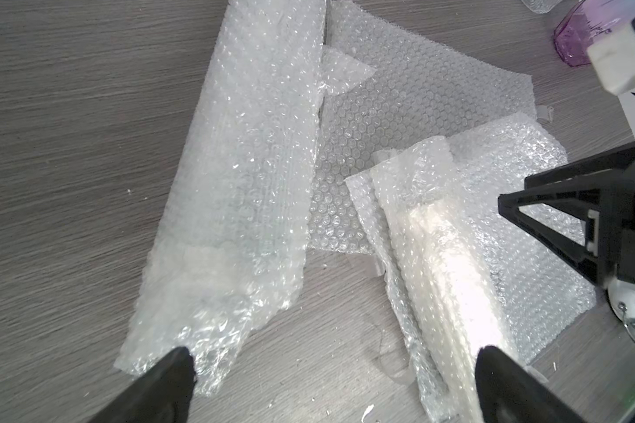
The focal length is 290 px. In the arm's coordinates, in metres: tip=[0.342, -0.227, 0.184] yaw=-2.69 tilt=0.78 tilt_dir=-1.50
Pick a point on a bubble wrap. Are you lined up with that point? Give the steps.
Bubble wrap: pixel (226, 257)
Going straight down, the gripper lands at: (261, 312)
Gap right in the image ≈ -0.033 m
Gap up in the image ≈ 0.036 m
Image right, in the arm's axes = (cos(yaw), sin(yaw)) = (cos(-2.69), sin(-2.69)) = (-0.900, -0.436)
Image up, in the arm's axes = (-sin(yaw), cos(yaw)) = (0.436, -0.900)
Move = gap right × image right + gap up × image up = -0.033 × (-0.900, -0.436) + 0.036 × (0.436, -0.900) = (0.045, -0.018) m
New position = tip + move = (0.342, -0.227) + (0.045, -0.018) = (0.387, -0.245) m
Length of the move = √(0.045² + (-0.018)²) = 0.048 m
Lined up (within 0.02 m)? 0.048 ≥ 0.02, so no
